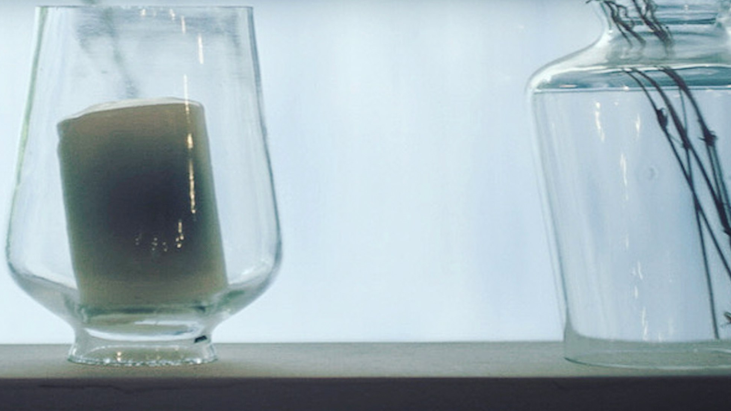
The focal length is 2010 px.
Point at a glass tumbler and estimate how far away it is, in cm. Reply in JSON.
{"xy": [144, 178], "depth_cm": 76.5}
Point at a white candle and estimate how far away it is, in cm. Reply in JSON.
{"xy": [140, 205], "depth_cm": 76.4}
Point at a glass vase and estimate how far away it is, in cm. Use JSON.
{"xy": [677, 188], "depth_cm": 78.2}
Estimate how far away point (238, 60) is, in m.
0.797
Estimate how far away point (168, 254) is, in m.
0.766
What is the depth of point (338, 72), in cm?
92.2
